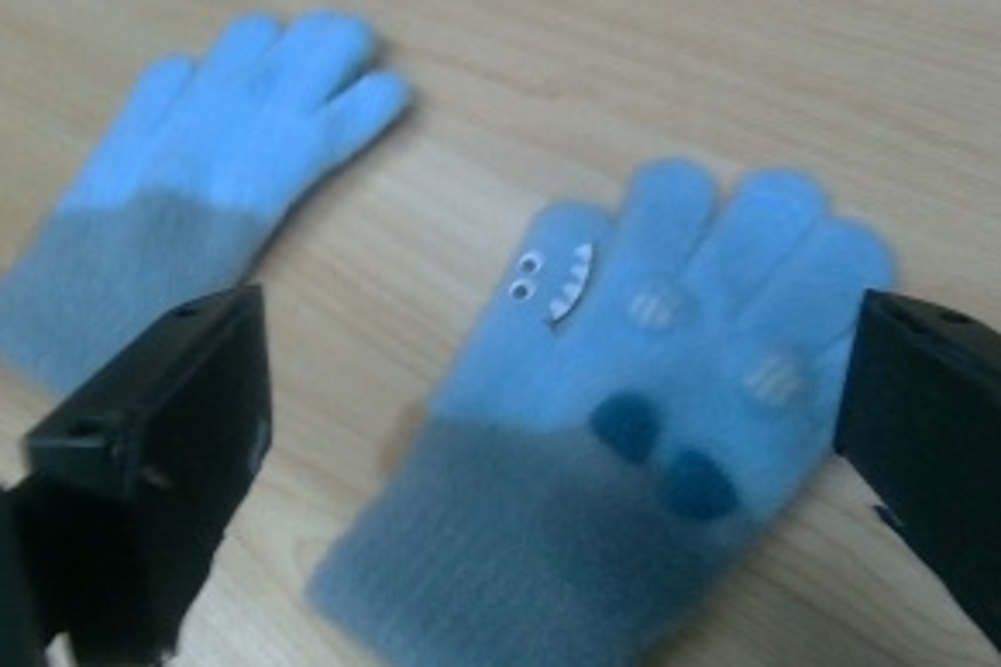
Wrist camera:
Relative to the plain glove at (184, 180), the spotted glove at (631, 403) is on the right in the image.
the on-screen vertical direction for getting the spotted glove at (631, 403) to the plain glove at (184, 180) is up
